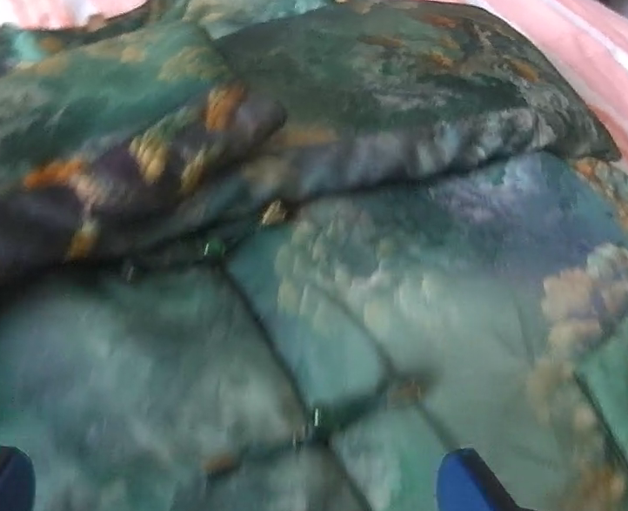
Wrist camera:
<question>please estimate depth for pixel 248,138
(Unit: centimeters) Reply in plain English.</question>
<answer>The camera sees pixel 248,138 at a depth of 23.8 centimeters.</answer>
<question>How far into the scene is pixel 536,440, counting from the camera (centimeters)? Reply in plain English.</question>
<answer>Seen from the camera, pixel 536,440 lies at a depth of 19.3 centimeters.</answer>
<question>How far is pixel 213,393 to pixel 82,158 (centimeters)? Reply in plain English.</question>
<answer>The estimated distance from pixel 82,158 to pixel 213,393 is 12.1 centimeters.</answer>
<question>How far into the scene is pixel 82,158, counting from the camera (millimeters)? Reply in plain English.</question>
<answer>In camera coordinates, pixel 82,158 has a depth of 224 millimeters.</answer>
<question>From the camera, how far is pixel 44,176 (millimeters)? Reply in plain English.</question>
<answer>Seen from the camera, pixel 44,176 lies at a depth of 216 millimeters.</answer>
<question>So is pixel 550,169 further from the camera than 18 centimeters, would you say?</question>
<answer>yes</answer>
